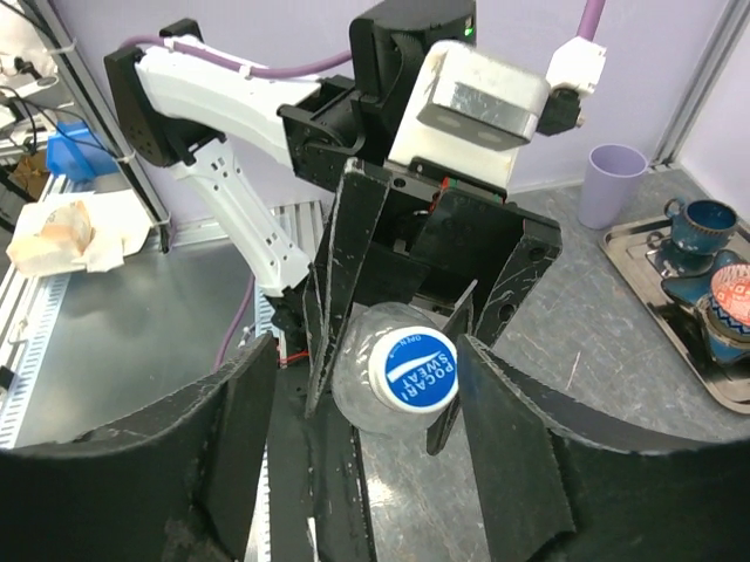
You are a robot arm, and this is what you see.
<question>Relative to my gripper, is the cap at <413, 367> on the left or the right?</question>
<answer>Right.</answer>
